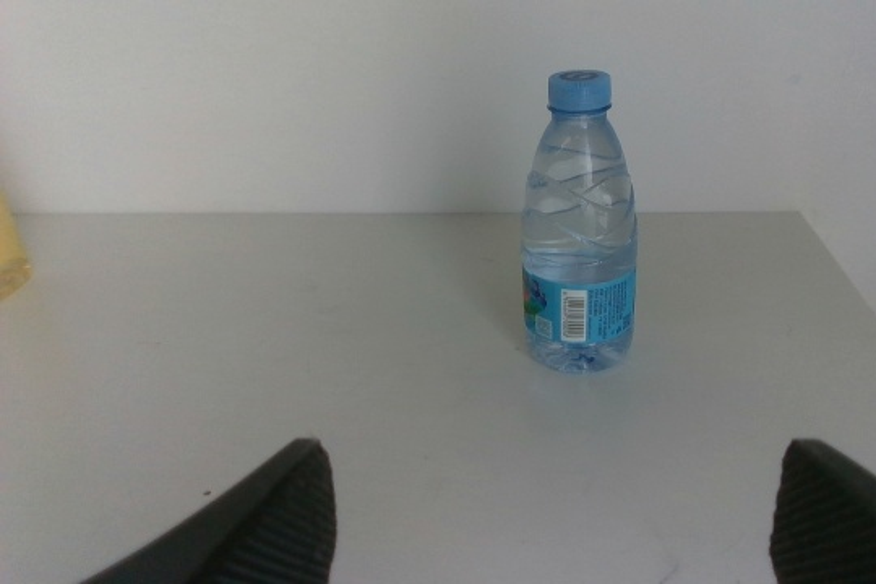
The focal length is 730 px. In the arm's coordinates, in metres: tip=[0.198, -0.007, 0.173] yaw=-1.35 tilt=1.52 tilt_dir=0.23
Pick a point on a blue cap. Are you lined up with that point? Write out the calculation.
Blue cap: at (578, 88)
Going straight down, the gripper lands: below the picture
Error right in the picture ≈ 0.023 m
Error up in the picture ≈ 0.261 m
Picture right, in the arm's axes = (cos(yaw), sin(yaw)) = (cos(-1.35), sin(-1.35)) = (0.219, -0.976)
Picture up, in the arm's axes = (-sin(yaw), cos(yaw)) = (0.976, 0.219)
Move = error right × picture right + error up × picture up = 0.023 × (0.219, -0.976) + 0.261 × (0.976, 0.219) = (0.260, 0.035) m
Target = tip + move = (0.198, -0.007) + (0.260, 0.035) = (0.458, 0.028) m
Length of the move = √(0.260² + 0.035²) = 0.262 m
Lined up (within 0.02 m)? 0.262 ≥ 0.02, so no
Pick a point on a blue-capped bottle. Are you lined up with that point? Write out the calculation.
Blue-capped bottle: at (578, 211)
Going straight down, the gripper lands: below the picture
Error right in the picture ≈ 0.021 m
Error up in the picture ≈ 0.255 m
Picture right, in the arm's axes = (cos(yaw), sin(yaw)) = (cos(-1.35), sin(-1.35)) = (0.219, -0.976)
Picture up, in the arm's axes = (-sin(yaw), cos(yaw)) = (0.976, 0.219)
Move = error right × picture right + error up × picture up = 0.021 × (0.219, -0.976) + 0.255 × (0.976, 0.219) = (0.253, 0.035) m
Target = tip + move = (0.198, -0.007) + (0.253, 0.035) = (0.451, 0.028) m
Length of the move = √(0.253² + 0.035²) = 0.255 m
Lined up (within 0.02 m)? 0.255 ≥ 0.02, so no
